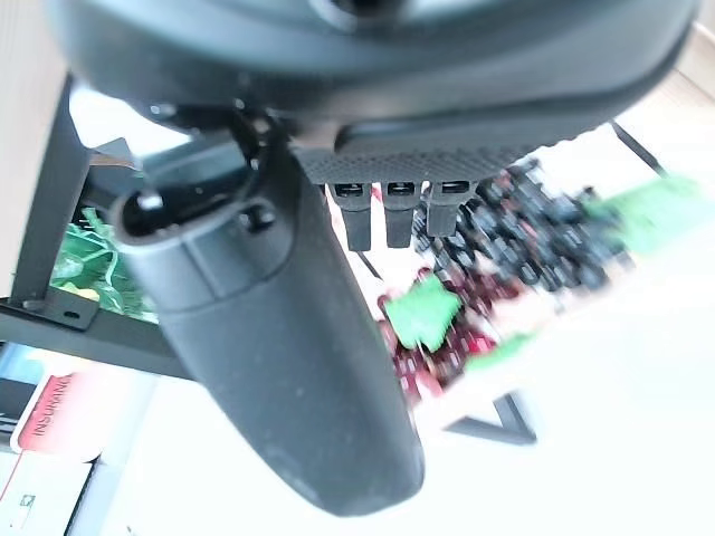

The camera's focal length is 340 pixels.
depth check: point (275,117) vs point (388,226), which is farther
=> point (388,226)
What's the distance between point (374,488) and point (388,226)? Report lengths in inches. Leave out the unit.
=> 4.4
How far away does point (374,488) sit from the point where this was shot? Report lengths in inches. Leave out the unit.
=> 3.5
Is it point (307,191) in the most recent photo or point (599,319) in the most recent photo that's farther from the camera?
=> point (599,319) in the most recent photo
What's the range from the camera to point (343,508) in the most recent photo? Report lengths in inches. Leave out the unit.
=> 3.5
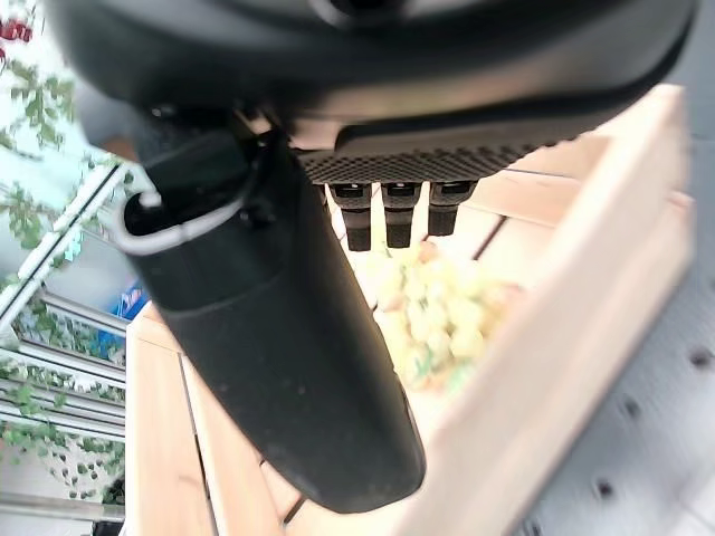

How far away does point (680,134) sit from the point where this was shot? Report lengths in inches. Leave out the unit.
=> 7.0
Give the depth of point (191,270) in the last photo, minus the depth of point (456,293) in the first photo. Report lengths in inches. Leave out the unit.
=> -9.4
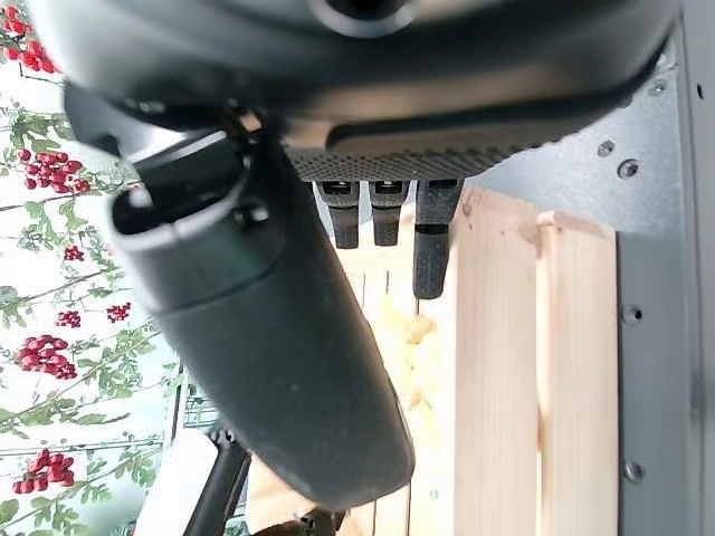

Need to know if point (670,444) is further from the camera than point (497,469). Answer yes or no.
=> yes
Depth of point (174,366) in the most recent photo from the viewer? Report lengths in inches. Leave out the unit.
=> 34.7
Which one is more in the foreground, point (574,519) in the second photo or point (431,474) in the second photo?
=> point (431,474) in the second photo
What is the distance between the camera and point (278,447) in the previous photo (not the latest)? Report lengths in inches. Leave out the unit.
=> 3.1
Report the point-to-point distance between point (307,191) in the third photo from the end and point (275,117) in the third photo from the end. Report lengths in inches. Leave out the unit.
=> 0.5
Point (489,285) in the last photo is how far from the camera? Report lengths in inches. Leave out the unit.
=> 6.0
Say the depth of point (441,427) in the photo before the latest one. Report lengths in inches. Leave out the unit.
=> 6.3
